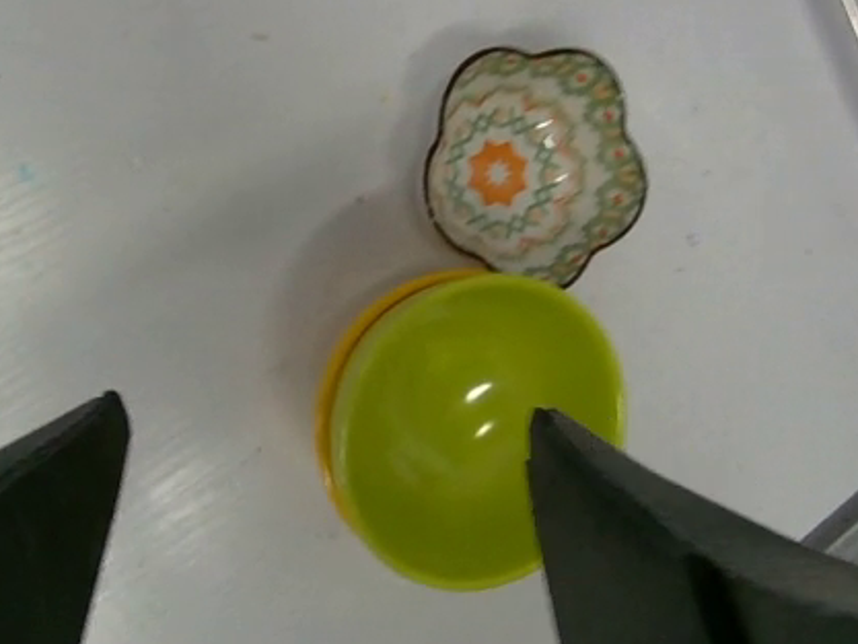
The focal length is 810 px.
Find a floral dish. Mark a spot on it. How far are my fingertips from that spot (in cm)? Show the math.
Where the fingertips would meet: at (325, 422), depth ≈ 14.9 cm
Floral dish: at (535, 163), depth ≈ 35.1 cm
Forward = object depth - fingertip depth = 35.1 - 14.9 = 20.2 cm
Right of the fingertips ≈ 8.4 cm
Down from the fingertips ≈ -8.8 cm
Total distance = √(forward² + right² + down²) = √(20.2² + 8.4² + (-8.8)²) = 23.6 cm
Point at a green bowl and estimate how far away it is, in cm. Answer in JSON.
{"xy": [474, 428], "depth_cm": 32.9}
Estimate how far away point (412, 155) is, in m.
0.34
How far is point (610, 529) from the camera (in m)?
0.10
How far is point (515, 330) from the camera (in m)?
0.30
